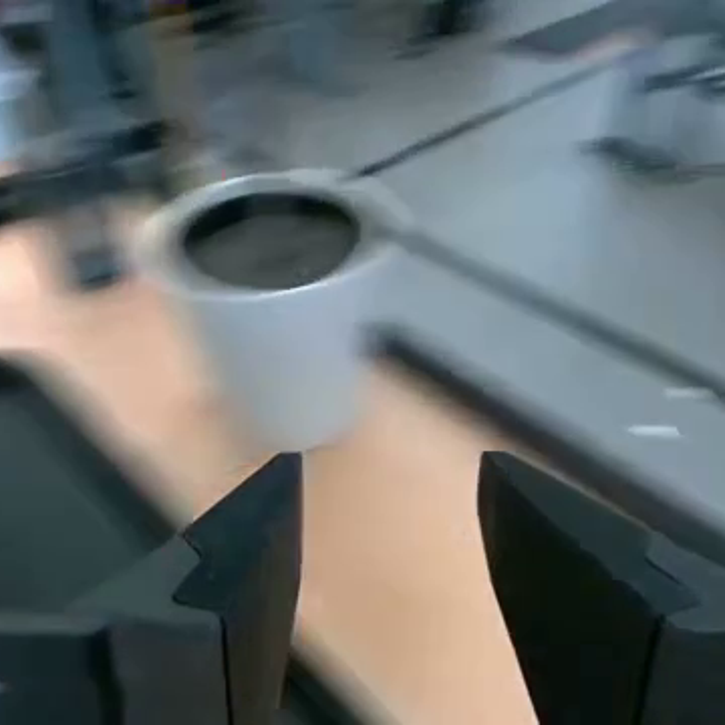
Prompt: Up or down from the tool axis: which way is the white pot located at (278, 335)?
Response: down

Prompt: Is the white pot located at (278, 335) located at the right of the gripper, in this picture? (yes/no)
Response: No.

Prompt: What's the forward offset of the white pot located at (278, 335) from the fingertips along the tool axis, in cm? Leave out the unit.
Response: 21.6

